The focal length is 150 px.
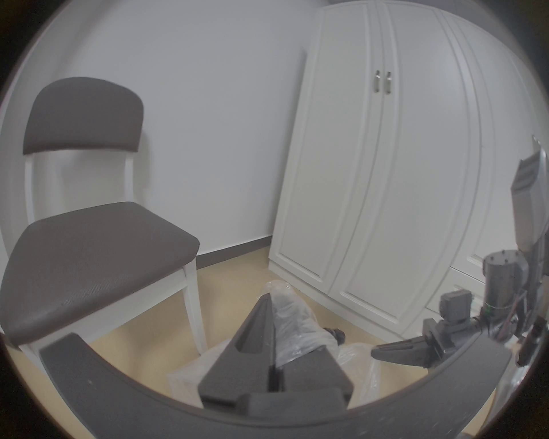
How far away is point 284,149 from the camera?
960 mm

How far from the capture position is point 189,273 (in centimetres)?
24.6

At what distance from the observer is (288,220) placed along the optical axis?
2.475 ft

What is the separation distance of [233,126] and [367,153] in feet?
1.998

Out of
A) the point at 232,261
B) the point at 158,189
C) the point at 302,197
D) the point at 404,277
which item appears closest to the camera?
the point at 404,277

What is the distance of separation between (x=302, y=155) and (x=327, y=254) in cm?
47.2

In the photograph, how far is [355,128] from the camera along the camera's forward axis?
479mm

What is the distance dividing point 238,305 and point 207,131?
0.791m

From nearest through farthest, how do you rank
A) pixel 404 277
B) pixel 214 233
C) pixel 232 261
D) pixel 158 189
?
pixel 404 277 < pixel 158 189 < pixel 214 233 < pixel 232 261

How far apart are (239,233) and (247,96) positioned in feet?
2.586

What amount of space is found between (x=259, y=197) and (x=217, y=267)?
1.654ft

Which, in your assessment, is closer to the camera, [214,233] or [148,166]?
[148,166]

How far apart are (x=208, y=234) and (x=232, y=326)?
471mm

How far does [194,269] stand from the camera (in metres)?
0.254

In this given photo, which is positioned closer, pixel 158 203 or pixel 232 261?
pixel 158 203

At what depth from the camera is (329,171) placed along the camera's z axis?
0.582 metres

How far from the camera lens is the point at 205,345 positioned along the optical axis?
338 millimetres

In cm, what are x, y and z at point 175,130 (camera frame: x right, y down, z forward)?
(-39.1, -35.5, 46.2)

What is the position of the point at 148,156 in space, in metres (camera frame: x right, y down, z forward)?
(-0.474, -0.238, 0.424)

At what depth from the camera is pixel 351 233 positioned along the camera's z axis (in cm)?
55.2

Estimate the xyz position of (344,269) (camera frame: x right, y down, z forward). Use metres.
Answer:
(0.301, 0.215, 0.583)

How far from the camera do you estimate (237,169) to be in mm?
751

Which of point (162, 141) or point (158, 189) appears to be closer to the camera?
point (162, 141)
